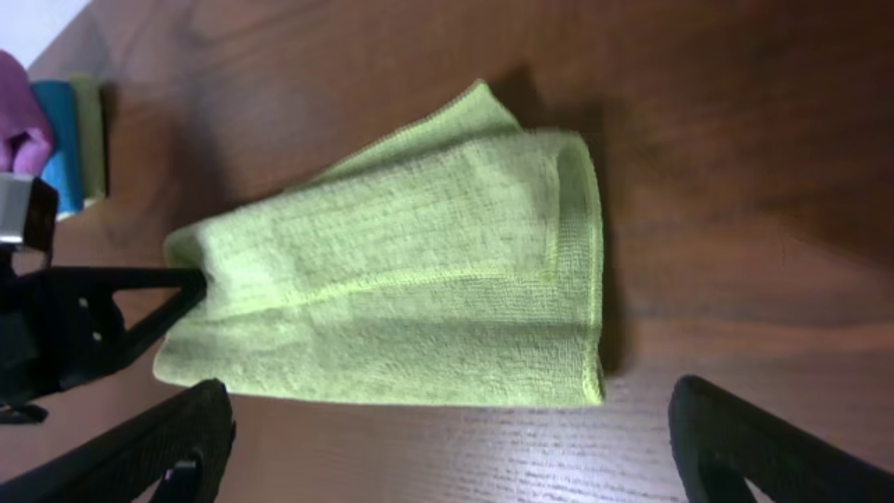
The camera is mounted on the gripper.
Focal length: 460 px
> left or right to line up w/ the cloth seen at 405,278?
left
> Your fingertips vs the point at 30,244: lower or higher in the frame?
lower
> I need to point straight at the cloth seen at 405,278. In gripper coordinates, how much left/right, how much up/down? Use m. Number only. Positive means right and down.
(-0.017, 0.026)
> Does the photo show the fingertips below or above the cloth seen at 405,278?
below
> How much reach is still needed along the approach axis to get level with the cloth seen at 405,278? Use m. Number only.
0.110
